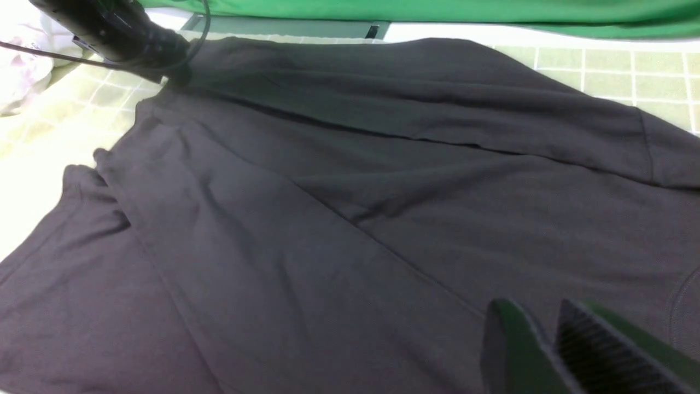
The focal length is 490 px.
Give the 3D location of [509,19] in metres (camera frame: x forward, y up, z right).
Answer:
(0.603, 0.226, 0.181)

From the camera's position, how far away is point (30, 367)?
0.415 metres

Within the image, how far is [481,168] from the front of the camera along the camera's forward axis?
465 millimetres

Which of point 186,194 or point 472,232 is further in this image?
point 186,194

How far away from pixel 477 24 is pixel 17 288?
0.575 meters

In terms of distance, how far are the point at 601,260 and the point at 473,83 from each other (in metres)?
0.228

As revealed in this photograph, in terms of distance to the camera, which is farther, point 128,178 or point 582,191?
point 128,178

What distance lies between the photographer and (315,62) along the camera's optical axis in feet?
1.994

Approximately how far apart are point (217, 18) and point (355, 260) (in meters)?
0.468

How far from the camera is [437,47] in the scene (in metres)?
0.587

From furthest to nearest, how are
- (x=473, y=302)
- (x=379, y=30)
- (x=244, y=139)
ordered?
(x=379, y=30)
(x=244, y=139)
(x=473, y=302)

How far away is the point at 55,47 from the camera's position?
65.8cm

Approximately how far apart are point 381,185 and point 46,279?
0.328 meters

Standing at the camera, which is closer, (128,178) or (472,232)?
(472,232)

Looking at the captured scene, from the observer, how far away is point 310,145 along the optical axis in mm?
525

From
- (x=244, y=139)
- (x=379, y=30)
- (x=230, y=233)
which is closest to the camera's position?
(x=230, y=233)

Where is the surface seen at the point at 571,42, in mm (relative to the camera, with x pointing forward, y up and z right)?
(568, 186, 241)

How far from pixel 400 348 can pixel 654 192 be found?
0.840 feet

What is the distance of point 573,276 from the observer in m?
0.393

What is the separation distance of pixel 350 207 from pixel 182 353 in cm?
18.9

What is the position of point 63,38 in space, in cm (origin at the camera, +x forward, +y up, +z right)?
(67.0, 22.6, -39.9)

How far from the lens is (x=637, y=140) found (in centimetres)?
45.6

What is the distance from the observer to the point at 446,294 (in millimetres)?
400
